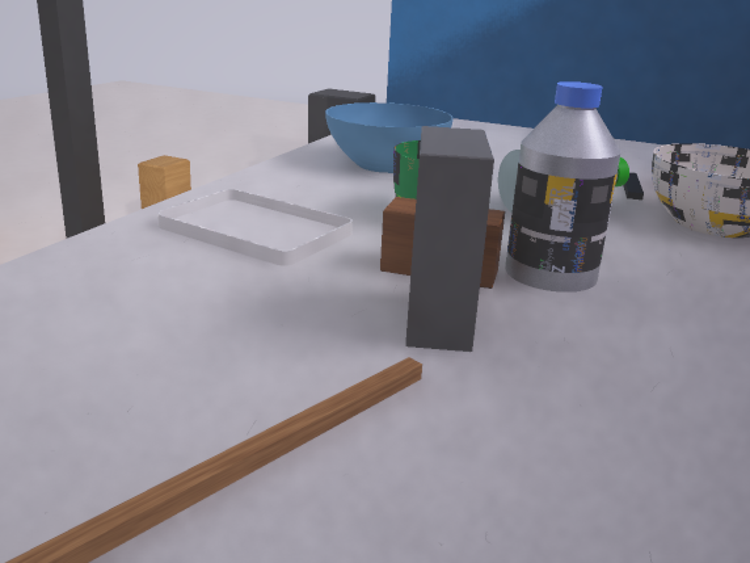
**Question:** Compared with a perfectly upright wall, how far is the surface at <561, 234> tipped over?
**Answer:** 0°

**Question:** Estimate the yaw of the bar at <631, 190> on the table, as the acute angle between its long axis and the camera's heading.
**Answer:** 13°

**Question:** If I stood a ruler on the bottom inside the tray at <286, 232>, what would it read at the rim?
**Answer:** 1.0 cm

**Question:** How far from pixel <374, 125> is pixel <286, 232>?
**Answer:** 31.2 cm

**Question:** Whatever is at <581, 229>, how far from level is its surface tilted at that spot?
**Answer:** 90°

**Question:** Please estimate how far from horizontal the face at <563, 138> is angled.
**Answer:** 53°

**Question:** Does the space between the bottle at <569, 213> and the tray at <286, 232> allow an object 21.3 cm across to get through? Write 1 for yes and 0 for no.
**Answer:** 0

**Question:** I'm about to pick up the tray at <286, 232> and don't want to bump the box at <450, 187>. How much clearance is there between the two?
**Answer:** 9.5 cm

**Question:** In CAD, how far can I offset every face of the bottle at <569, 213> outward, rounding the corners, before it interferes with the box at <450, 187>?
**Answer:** 5.3 cm

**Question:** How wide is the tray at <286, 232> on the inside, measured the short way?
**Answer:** 9.2 cm

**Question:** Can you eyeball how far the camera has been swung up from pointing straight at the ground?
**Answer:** 66°

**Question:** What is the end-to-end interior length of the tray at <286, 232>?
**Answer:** 13.9 cm

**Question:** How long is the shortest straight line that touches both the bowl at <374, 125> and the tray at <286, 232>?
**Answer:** 14.5 cm

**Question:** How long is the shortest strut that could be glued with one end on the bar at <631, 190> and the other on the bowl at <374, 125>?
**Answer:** 19.7 cm

